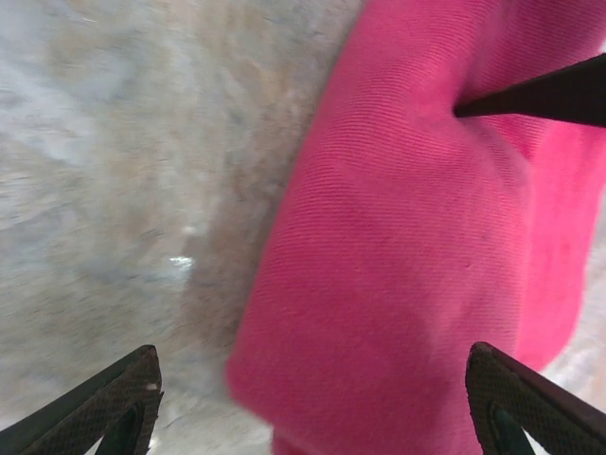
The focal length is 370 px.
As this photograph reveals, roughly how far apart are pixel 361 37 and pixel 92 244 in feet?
0.384

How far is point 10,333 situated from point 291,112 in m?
0.111

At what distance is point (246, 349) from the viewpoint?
11.2 centimetres

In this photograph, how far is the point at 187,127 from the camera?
12.0 centimetres

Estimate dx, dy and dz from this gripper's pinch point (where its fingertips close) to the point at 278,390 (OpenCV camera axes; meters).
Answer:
(-0.010, 0.012, 0.012)

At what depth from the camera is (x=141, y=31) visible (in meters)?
0.109

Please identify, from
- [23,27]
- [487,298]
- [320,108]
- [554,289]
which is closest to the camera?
[23,27]

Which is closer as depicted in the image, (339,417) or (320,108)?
(339,417)

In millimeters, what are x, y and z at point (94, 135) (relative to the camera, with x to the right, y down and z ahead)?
(-60, -26, 105)

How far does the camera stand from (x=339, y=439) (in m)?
0.103

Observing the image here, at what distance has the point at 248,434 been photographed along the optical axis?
0.145 meters

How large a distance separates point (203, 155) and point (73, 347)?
0.069 m

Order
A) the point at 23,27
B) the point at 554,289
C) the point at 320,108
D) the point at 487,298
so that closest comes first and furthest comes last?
the point at 23,27
the point at 487,298
the point at 320,108
the point at 554,289

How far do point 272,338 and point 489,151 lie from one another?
0.104 m

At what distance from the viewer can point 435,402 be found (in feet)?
0.346

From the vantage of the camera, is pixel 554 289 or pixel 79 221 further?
pixel 554 289

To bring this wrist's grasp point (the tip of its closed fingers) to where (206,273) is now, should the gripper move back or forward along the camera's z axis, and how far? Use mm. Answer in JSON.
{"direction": "forward", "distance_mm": 33}

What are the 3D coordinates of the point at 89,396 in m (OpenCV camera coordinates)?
(-0.039, 0.030, 0.066)

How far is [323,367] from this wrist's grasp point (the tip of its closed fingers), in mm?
13

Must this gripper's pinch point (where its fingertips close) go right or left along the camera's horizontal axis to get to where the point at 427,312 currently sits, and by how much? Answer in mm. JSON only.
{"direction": "right", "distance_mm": 34}

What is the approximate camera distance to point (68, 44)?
99 mm

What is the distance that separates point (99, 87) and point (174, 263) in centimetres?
5.6

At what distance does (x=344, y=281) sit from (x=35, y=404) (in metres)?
0.094

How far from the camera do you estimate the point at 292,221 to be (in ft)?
0.390

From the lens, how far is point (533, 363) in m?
0.237

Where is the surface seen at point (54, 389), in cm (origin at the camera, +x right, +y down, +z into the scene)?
(-7.2, 4.6, 10.5)
